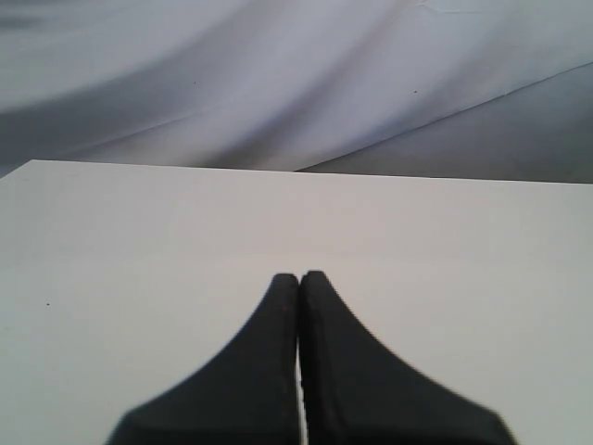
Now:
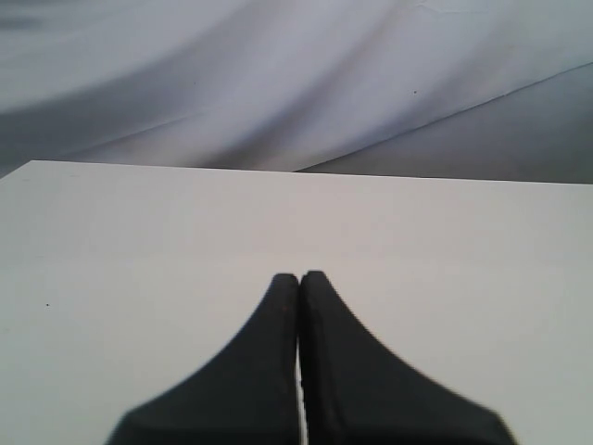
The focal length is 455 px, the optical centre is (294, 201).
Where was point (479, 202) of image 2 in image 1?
[479, 202]
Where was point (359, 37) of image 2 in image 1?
[360, 37]
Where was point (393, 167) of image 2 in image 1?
[393, 166]
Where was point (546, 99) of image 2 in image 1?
[546, 99]
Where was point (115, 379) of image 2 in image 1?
[115, 378]
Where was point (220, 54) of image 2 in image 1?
[221, 53]
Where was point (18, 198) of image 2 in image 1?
[18, 198]
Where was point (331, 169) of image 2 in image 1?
[330, 168]
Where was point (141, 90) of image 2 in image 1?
[141, 90]
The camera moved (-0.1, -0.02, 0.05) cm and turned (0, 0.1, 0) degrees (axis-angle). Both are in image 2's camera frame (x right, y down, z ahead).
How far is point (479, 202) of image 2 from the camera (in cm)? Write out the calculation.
In image 1: (479, 202)
Lens distortion: small
Without the rotation = (479, 202) rotated by (0, -0.1, 0) degrees = (478, 202)
Parallax in x = 478 - 479 = -1 px, too small to triangulate
Estimated depth: about 61.9 cm
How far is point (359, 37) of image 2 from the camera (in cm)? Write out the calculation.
In image 1: (360, 37)
Lens distortion: small
Without the rotation = (360, 37) rotated by (0, -0.1, 0) degrees = (359, 37)
Parallax in x = 359 - 359 = 0 px, too small to triangulate
Estimated depth: about 85.6 cm
